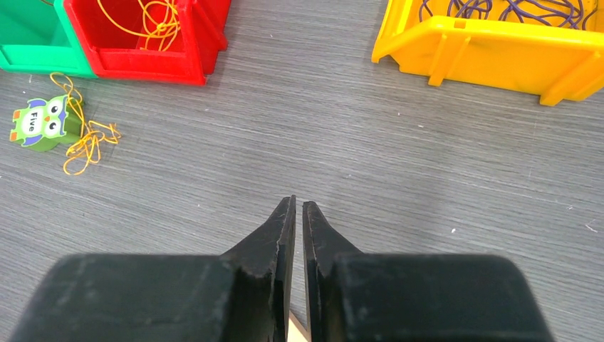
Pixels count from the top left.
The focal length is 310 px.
> pixel (439,84) or pixel (252,248) nearer to camera
pixel (252,248)
> Now find how far pixel (404,83) is from pixel (439,84). Report lengths in centimeters.
3.0
> How far are pixel (395,106) and pixel (433,89) from each other, in centimeters?
3.6
> So how far away from us is pixel (330,219) in this picture, in centimeters?
26.1
